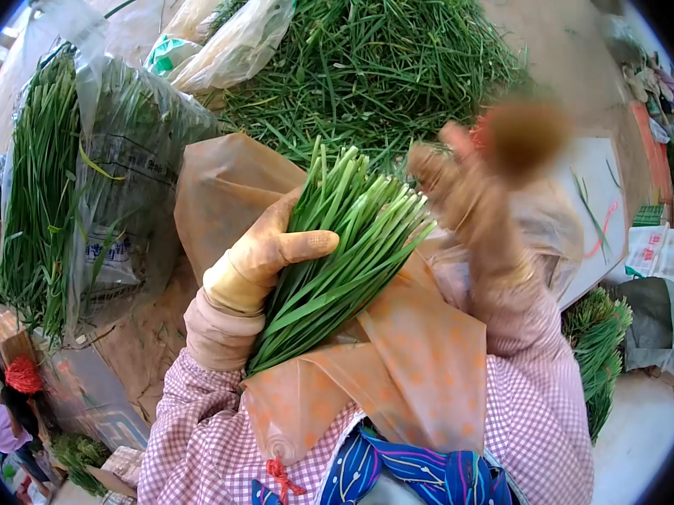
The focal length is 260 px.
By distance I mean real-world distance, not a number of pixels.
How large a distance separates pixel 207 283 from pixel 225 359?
0.09m

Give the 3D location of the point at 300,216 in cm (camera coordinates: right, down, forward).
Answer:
(-3.5, -3.4, 24.1)

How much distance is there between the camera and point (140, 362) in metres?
0.66

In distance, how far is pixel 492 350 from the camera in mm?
282

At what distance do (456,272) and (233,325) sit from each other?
1.101ft

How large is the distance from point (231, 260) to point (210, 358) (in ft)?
0.37

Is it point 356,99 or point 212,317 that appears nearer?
point 212,317

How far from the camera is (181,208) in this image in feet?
0.85

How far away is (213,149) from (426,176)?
24.2 cm

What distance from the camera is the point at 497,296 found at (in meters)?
0.25

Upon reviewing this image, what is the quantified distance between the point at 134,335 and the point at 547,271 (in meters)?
1.10

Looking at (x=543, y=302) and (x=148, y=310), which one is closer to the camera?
(x=543, y=302)

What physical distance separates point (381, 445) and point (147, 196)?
469mm

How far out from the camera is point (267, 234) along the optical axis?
0.22 m

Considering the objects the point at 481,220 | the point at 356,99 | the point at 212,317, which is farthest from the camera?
the point at 356,99

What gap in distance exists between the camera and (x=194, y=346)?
0.24m

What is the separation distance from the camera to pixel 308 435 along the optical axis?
0.14 m

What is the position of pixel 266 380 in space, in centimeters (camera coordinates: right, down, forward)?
(-6.4, 11.9, 21.3)

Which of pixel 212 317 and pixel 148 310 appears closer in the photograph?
pixel 212 317

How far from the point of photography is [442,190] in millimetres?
273

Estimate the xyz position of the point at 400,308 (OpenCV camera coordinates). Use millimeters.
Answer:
(65, 57, 253)

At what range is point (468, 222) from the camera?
0.26 metres

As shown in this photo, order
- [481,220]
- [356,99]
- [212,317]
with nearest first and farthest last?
[212,317], [481,220], [356,99]
